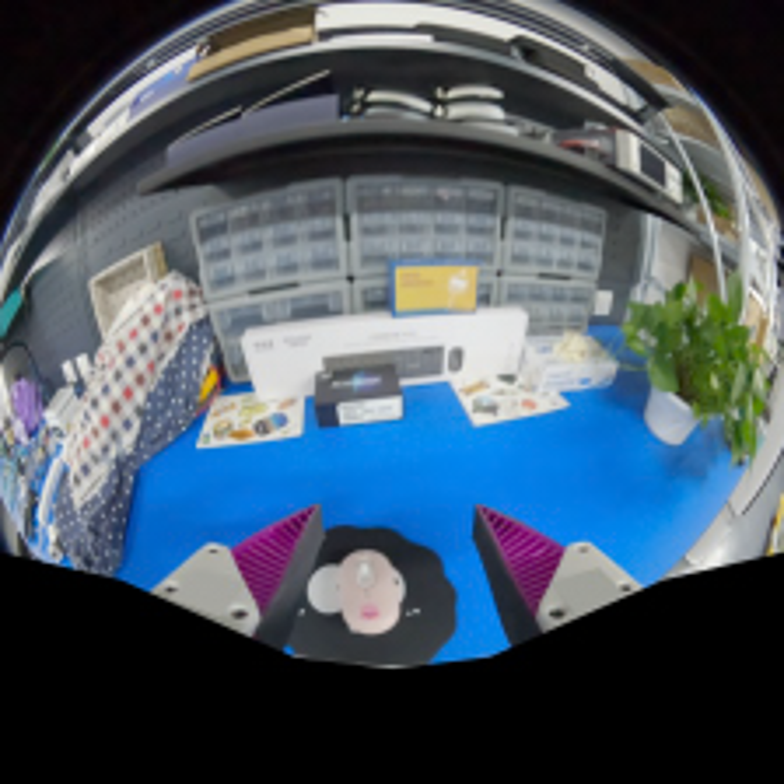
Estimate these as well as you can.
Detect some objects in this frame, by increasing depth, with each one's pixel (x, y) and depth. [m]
- black mat: [425, 624], 0.250 m
- clear plastic drawer cabinet: [281, 236], 0.461 m
- clear plastic drawer cabinet: [386, 218], 0.470 m
- yellow box: [418, 288], 0.489 m
- small black box: [358, 393], 0.498 m
- clear plastic drawer cabinet: [544, 232], 0.510 m
- clear plastic drawer cabinet: [243, 313], 0.528 m
- white keyboard box: [285, 358], 0.528 m
- sticker sheet: [243, 418], 0.533 m
- clear plastic drawer cabinet: [369, 292], 0.545 m
- sticker sheet: [484, 400], 0.553 m
- clear plastic drawer cabinet: [554, 306], 0.622 m

